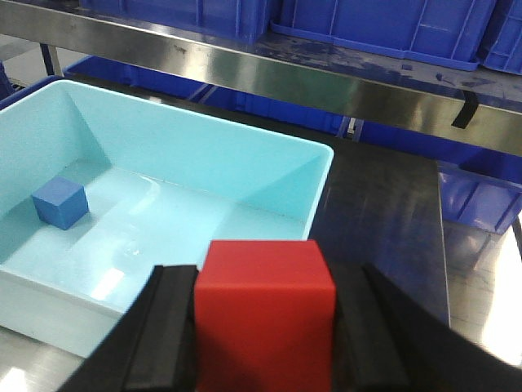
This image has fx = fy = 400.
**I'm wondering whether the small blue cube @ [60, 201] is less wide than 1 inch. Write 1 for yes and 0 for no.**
0

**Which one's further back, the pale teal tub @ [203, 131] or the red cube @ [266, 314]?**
pale teal tub

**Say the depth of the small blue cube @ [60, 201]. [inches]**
15.5

